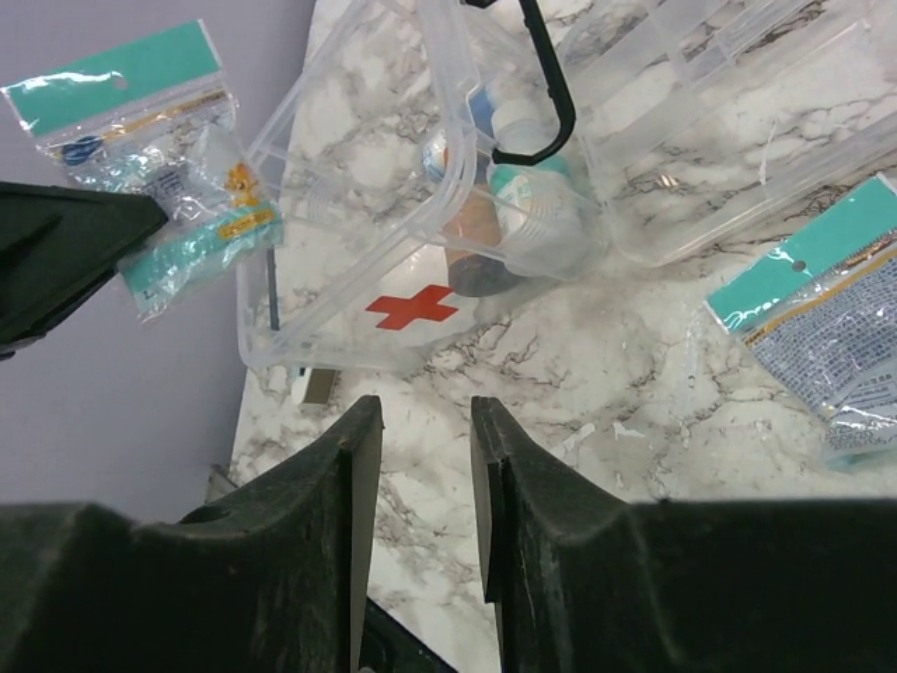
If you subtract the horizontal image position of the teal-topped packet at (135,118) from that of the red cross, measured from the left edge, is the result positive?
Yes
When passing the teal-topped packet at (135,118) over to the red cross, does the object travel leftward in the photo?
No
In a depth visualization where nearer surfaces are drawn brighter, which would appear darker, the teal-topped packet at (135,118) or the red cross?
The red cross
